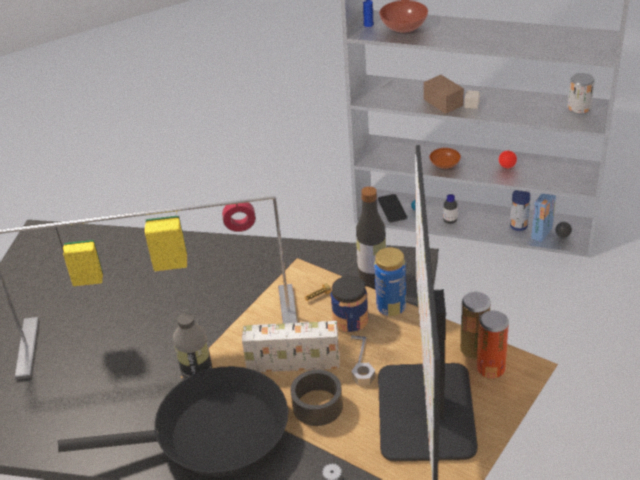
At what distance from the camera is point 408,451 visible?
1.716m

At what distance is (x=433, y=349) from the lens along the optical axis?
4.428ft

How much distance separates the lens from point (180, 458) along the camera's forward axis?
5.717 feet

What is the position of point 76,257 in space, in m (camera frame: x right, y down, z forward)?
(-0.454, 0.033, 1.841)

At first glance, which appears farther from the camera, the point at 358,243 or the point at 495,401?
the point at 358,243

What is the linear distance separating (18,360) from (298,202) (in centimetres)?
188.4

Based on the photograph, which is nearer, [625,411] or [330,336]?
[330,336]

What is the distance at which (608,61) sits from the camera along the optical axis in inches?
114.08

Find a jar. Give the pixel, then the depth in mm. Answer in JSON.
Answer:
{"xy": [390, 281], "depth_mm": 1913}

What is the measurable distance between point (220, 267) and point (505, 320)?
26.11 inches

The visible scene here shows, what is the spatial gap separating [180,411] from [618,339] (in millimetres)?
1735

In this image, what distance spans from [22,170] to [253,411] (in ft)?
8.228

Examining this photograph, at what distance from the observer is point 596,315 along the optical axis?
3.168m

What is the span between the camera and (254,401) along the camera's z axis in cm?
183.3

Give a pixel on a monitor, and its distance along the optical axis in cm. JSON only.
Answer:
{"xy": [409, 383], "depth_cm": 183.3}

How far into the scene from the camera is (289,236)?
356.9 centimetres

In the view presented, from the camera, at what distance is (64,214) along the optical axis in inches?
147.96

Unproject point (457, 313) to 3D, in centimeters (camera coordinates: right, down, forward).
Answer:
(44.8, 24.0, 321.7)
